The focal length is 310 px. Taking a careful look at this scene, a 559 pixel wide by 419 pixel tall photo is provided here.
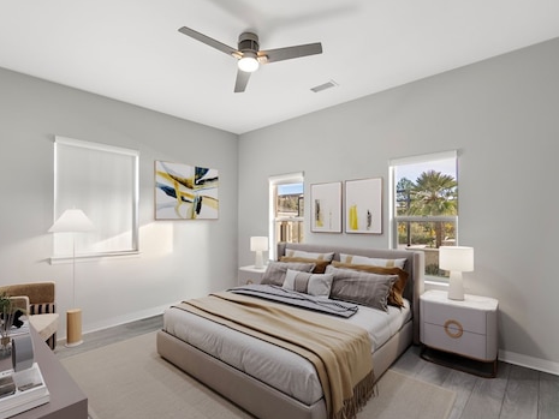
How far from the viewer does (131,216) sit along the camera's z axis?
4185 mm

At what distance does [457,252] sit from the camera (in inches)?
120

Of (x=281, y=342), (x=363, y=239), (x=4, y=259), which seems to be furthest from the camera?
(x=363, y=239)

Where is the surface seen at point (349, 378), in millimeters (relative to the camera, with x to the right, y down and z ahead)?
(460, 1145, 2066)

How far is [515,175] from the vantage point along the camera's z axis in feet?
10.3

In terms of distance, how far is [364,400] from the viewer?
2.32 meters

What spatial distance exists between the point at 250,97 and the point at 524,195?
3158 millimetres

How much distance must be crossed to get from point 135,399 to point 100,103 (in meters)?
3.44

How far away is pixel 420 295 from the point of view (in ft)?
11.1

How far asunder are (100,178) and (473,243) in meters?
4.41

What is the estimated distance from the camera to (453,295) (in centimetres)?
311

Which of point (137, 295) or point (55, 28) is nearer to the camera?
point (55, 28)

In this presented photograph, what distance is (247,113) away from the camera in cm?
467

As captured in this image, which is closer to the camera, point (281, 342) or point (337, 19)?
point (281, 342)

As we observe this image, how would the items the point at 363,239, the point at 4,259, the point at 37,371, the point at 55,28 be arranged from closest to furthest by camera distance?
the point at 37,371 → the point at 55,28 → the point at 4,259 → the point at 363,239

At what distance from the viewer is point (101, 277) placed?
3.77 metres

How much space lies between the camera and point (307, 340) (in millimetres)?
2184

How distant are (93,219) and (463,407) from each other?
4.24 meters

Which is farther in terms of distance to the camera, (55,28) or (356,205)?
(356,205)

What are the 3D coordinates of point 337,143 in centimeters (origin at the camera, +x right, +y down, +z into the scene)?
(78, -90, 442)

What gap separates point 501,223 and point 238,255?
387 cm

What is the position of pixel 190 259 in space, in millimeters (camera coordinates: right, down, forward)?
(-1437, 816, 4839)

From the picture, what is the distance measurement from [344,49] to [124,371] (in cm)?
361
